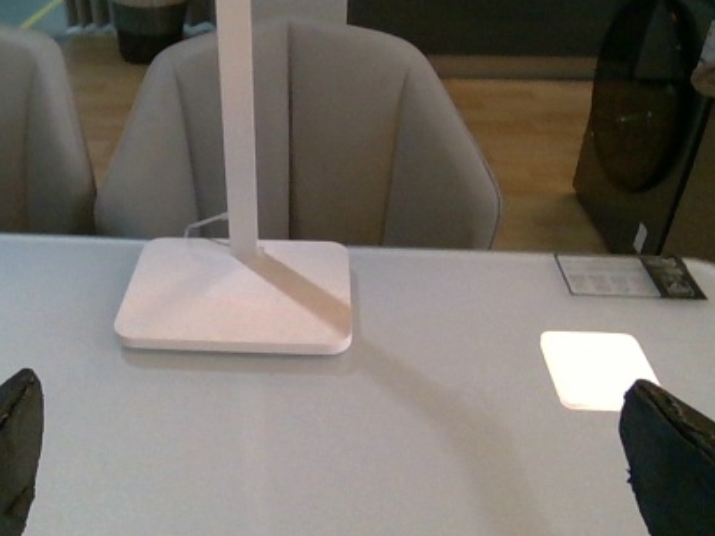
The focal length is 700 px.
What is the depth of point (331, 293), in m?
0.686
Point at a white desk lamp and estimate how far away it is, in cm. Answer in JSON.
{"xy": [275, 297], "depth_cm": 68.1}
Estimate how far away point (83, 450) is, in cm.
55.1
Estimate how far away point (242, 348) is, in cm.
63.5
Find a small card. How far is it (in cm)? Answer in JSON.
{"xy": [650, 277], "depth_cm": 73.0}
